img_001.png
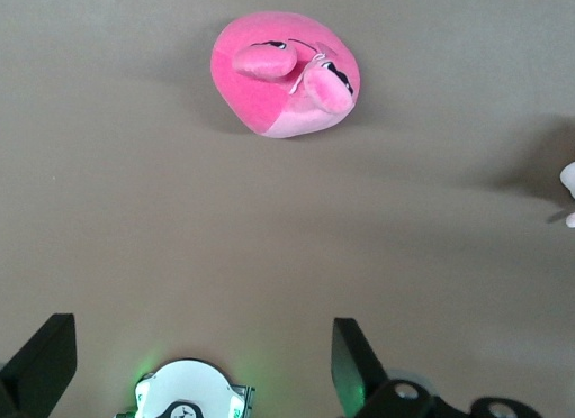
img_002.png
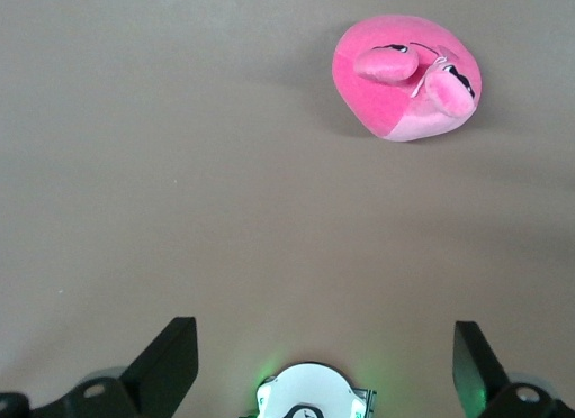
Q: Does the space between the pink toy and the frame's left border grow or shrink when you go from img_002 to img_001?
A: shrink
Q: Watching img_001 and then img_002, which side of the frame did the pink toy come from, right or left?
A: left
